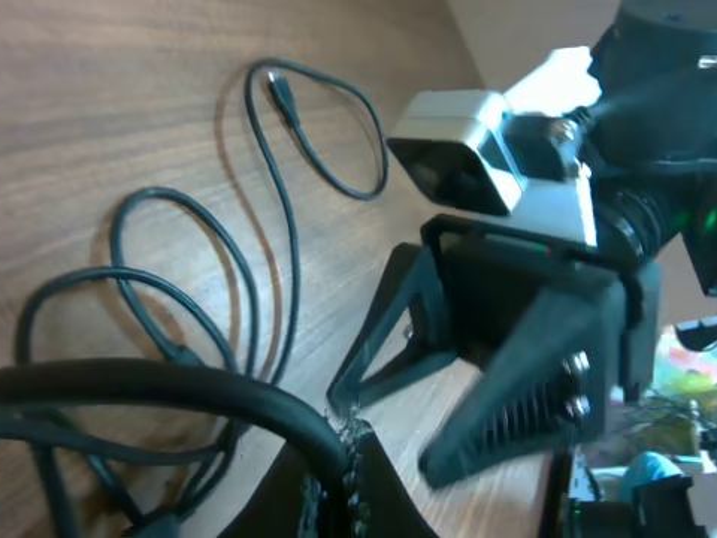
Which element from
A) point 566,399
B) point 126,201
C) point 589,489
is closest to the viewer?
point 566,399

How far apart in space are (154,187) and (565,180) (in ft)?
0.68

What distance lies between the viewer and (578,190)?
0.549 feet

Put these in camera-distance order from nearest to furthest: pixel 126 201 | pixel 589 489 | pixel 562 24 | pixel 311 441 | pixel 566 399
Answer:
1. pixel 311 441
2. pixel 566 399
3. pixel 126 201
4. pixel 589 489
5. pixel 562 24

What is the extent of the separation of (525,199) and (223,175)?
202 mm

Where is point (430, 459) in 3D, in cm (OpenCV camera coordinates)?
(2.3, 6.0, 15.4)

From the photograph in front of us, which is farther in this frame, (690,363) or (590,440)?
(690,363)

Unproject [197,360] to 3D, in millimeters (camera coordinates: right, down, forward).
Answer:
(-85, 49, 253)

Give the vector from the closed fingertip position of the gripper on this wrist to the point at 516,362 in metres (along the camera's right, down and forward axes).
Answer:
(0.056, -0.004, 0.065)

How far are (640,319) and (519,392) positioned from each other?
0.05 m

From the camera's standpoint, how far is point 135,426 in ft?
0.71

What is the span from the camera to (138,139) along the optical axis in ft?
0.87

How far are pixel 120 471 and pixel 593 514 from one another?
0.51 metres

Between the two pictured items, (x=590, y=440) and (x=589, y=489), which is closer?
(x=590, y=440)

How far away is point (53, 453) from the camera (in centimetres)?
18.8

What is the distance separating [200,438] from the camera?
242 mm

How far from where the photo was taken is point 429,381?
17.34 inches

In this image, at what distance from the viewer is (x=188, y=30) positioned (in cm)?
32.3

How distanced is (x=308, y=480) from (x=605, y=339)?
0.430ft

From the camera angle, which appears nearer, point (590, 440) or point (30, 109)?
point (590, 440)

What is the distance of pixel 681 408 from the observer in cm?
228.5

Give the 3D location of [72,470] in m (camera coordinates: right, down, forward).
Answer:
(-0.117, 0.082, 0.192)

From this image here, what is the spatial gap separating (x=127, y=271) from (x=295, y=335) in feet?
0.39

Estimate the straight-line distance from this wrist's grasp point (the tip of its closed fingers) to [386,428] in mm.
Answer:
289

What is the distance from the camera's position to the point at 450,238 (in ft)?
0.73

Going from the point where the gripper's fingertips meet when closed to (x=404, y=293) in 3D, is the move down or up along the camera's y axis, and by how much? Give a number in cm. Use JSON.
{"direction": "up", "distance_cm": 2.4}

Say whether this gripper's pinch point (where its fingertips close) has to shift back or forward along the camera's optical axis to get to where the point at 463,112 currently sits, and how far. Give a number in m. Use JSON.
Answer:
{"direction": "forward", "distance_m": 0.061}
